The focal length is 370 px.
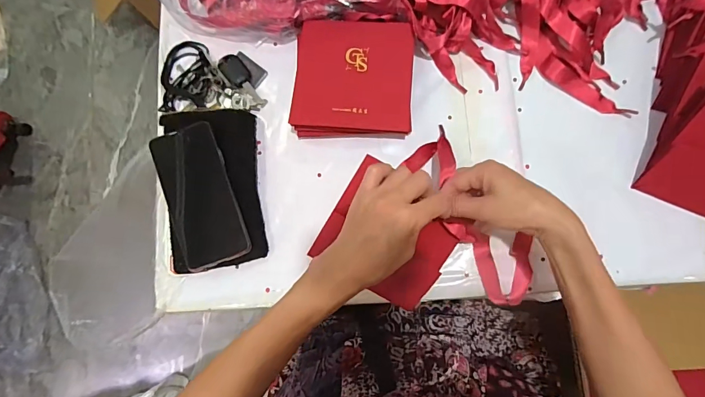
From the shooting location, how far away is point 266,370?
32.9cm

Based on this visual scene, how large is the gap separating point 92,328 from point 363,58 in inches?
20.24

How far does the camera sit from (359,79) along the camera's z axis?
1.481ft

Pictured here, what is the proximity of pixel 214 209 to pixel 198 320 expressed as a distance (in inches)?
39.02

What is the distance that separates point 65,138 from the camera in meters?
1.380

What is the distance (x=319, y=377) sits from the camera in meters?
0.442

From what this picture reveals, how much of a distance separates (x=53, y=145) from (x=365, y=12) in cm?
141.4

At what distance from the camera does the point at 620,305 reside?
31.2 cm

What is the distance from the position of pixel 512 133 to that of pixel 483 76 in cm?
8.2

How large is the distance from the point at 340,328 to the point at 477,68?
0.393 meters

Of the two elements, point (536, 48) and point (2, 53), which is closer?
point (536, 48)

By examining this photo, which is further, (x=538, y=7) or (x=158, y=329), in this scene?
(x=158, y=329)

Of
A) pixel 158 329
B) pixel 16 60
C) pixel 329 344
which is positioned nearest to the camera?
pixel 329 344

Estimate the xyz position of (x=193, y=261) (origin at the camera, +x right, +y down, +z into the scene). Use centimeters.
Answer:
(-18.4, 7.4, 44.6)

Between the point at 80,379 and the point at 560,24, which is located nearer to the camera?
the point at 560,24

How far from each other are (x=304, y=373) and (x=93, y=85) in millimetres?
1415

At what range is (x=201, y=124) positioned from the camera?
0.463m

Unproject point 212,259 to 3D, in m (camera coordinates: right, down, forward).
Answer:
(-0.163, 0.072, 0.447)

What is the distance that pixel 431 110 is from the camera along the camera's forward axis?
468 millimetres

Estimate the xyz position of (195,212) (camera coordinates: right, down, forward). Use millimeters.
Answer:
(-186, 17, 458)

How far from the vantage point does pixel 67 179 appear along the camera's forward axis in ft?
4.469

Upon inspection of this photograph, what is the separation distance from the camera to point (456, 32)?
0.440 m

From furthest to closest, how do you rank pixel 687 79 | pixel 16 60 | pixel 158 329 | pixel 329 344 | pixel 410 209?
pixel 16 60 > pixel 158 329 > pixel 329 344 > pixel 687 79 > pixel 410 209
